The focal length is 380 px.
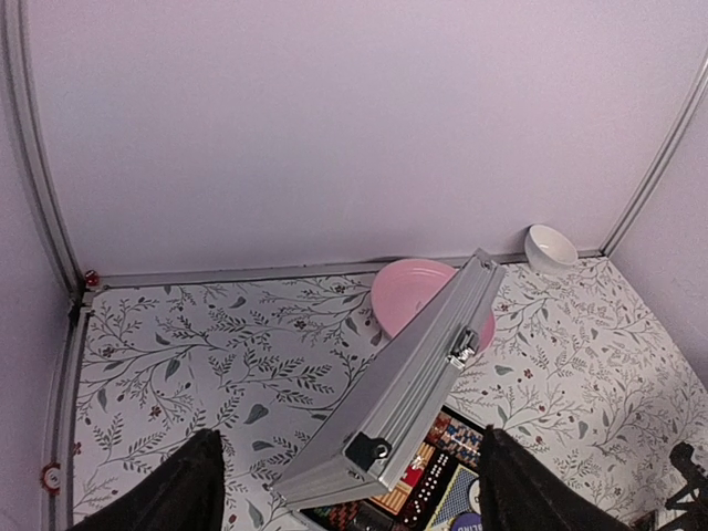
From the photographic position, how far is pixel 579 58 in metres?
0.458

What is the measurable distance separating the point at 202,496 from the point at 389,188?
50.6 cm

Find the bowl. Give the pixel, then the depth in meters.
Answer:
(550, 247), 0.713 meters

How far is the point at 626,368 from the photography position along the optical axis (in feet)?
1.806

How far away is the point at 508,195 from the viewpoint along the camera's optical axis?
627 mm

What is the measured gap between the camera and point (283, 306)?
1.699 ft

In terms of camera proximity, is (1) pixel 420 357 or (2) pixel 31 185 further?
(2) pixel 31 185

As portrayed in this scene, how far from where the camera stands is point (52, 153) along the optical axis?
0.348 metres

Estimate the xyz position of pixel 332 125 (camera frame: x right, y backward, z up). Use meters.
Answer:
(-0.022, -0.450, 0.168)

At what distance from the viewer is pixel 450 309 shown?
24.1cm

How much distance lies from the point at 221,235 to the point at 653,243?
3.199ft

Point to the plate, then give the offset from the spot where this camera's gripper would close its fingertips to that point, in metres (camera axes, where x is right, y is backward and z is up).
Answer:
(412, 291), offset (0.096, -0.487, 0.004)

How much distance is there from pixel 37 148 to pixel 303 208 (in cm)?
37.0

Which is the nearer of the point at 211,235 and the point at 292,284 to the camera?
the point at 211,235

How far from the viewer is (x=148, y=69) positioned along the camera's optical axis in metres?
0.332

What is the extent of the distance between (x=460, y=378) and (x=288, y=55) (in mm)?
460

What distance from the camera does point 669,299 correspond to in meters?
0.696

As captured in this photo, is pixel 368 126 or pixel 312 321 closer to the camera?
pixel 368 126

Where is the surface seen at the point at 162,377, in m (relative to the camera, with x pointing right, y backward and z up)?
(-0.224, -0.397, -0.139)
